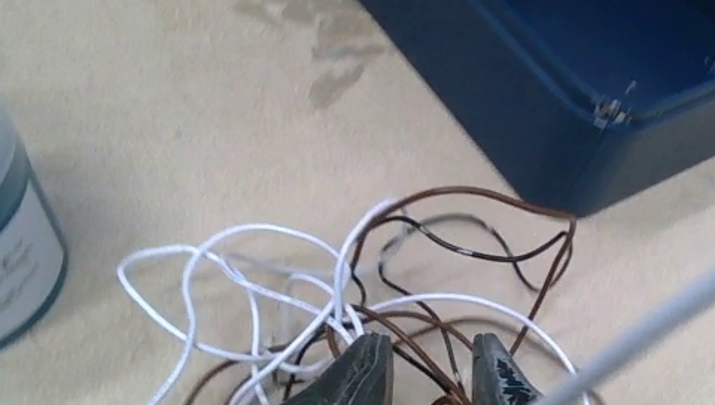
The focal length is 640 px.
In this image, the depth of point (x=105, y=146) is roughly 9.6 inches.
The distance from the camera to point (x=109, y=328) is 7.9 inches.
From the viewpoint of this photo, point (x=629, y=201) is 10.0 inches away.
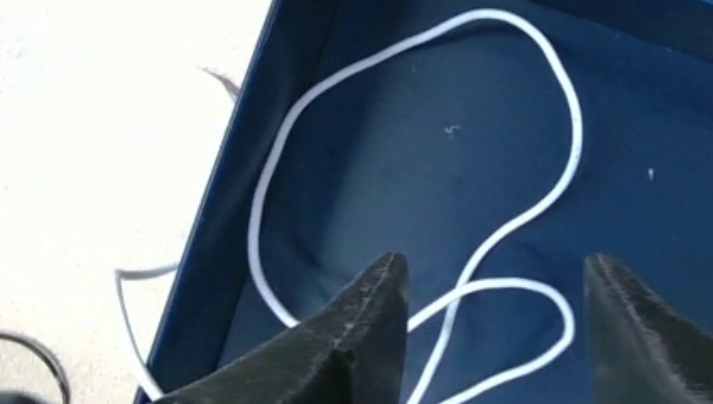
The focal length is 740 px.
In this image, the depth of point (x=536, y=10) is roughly 8.7 inches.
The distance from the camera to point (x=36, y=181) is 10.1 inches.
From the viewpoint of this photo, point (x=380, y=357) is 4.2 inches away.
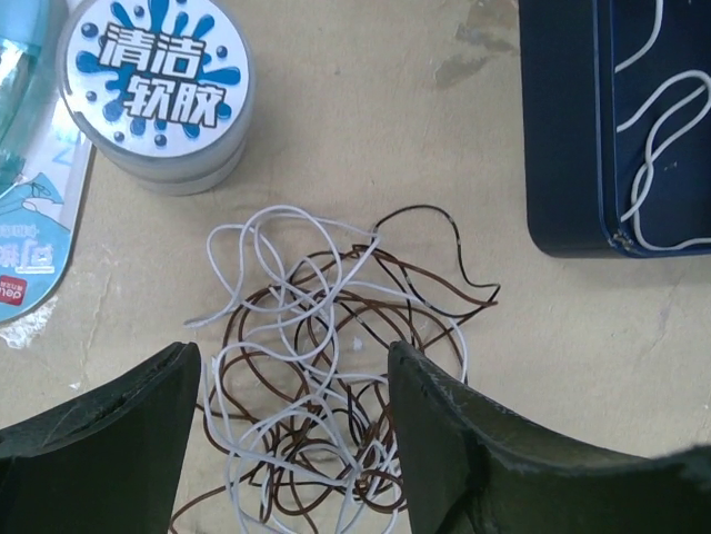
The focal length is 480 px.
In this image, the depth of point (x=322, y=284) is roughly 9.4 inches.
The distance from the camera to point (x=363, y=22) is 9.6 inches.
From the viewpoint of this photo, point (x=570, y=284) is 10.9 inches away.
